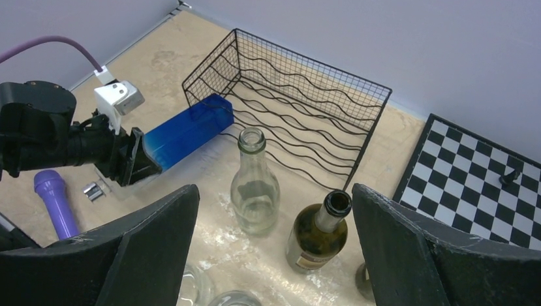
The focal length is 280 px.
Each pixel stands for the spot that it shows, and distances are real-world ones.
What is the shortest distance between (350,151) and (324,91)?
0.610ft

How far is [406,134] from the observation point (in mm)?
686

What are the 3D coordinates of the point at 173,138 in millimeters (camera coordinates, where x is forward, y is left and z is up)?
(537, 183, 27)

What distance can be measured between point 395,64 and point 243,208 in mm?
509

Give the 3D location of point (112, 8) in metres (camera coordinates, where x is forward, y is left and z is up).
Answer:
(0.780, 0.432, 0.396)

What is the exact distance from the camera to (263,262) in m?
0.53

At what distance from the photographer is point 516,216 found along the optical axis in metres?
0.56

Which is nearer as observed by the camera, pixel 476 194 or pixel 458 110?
pixel 476 194

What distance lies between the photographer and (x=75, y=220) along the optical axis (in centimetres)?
56.3

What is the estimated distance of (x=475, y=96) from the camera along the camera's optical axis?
614 millimetres

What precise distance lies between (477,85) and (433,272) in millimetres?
688

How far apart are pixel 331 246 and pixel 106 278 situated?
1.061 ft

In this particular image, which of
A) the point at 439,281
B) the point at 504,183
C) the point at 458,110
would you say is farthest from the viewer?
the point at 458,110

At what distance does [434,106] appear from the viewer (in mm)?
691

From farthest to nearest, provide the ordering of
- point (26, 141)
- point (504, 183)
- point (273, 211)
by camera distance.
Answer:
point (504, 183)
point (273, 211)
point (26, 141)

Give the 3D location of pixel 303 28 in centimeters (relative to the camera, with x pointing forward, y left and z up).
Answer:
(74.6, -8.6, 32.8)

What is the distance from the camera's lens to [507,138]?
25.22 inches

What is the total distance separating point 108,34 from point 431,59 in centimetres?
84.5

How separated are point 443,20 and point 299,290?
0.59 meters

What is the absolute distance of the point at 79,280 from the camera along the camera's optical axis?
62 mm

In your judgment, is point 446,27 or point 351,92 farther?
point 351,92

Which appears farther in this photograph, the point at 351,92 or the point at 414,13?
the point at 351,92

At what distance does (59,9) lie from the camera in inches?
26.56
